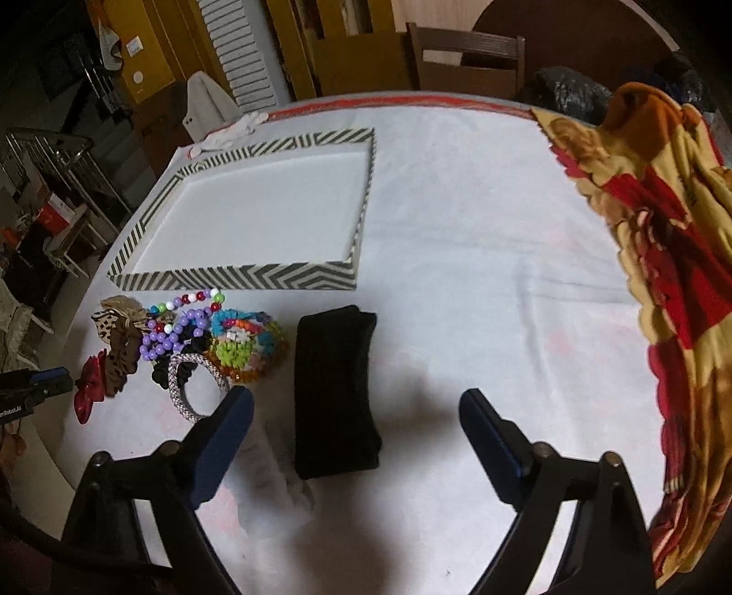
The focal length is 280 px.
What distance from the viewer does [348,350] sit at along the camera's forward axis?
17.3 centimetres

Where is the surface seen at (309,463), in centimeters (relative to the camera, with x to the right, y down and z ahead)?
(-2.5, 8.6, 14.3)

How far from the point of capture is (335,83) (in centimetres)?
76.2

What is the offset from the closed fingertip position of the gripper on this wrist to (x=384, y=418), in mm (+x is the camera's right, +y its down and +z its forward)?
(19, 32, 44)

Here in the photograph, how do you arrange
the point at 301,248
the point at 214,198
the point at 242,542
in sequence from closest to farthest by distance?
the point at 242,542
the point at 301,248
the point at 214,198

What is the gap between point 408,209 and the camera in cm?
26.4

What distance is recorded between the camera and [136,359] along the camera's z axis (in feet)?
0.720

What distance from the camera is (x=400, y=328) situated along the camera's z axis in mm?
203

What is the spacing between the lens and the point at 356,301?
0.721 ft

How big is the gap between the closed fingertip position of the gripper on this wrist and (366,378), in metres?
0.056

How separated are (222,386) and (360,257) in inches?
6.15

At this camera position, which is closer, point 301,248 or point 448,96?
point 301,248

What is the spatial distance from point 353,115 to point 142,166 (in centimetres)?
264.1

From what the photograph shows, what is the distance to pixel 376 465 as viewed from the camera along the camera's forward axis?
0.141 meters

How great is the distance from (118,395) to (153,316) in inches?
4.05

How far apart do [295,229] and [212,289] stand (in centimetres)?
10.2

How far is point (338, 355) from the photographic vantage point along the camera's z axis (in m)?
0.173

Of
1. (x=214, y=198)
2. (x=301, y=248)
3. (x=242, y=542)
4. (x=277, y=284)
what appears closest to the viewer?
(x=242, y=542)

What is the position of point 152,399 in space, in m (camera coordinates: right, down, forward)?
(-0.188, 0.081, 0.203)

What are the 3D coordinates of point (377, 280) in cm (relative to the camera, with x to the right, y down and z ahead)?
(1.9, -2.6, 22.7)

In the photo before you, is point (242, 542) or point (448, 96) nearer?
point (242, 542)

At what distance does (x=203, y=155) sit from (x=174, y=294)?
38.1 centimetres

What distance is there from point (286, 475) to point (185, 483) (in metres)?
0.113

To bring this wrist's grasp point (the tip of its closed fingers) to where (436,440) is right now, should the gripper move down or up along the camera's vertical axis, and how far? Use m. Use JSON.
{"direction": "down", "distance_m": 0.045}

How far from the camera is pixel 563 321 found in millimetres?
182

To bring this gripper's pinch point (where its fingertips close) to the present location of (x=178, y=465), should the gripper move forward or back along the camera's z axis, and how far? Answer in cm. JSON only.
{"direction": "back", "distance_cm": 6.9}

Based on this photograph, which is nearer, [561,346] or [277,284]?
[561,346]
